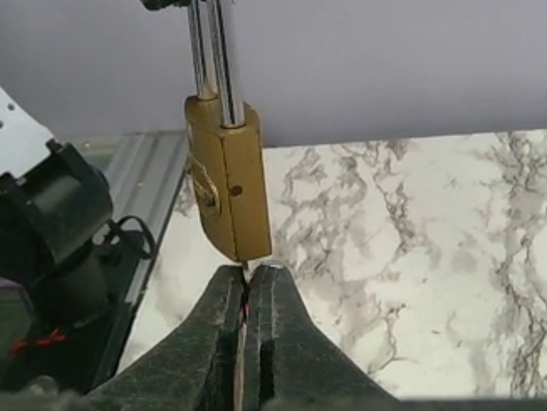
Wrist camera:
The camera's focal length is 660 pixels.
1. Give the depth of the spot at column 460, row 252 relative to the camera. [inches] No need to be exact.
22 inches.
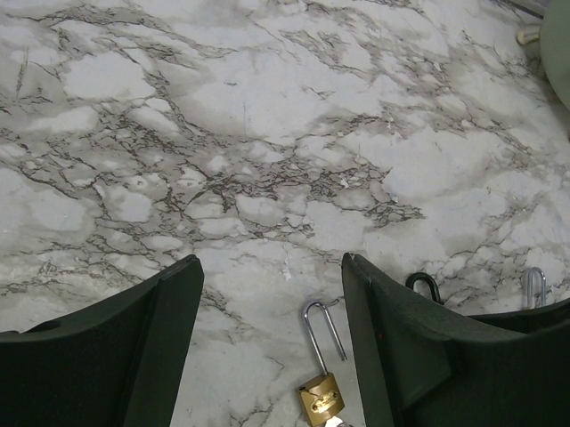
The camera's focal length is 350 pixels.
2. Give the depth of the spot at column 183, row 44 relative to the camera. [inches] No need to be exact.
11 inches.
